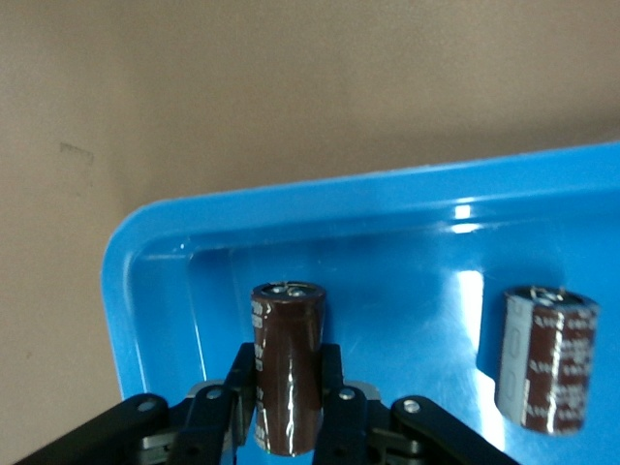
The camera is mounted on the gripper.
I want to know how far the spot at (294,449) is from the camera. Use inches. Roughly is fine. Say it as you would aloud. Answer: Six inches
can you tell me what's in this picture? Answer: a black gripper is holding a brown cylindrical capacitor over a blue plastic tray, with another one like it off to the right and a plain tan surface behind.
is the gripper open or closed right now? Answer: closed around an object
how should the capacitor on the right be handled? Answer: grip it gently by the sides, avoiding the terminals
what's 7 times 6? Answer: 42
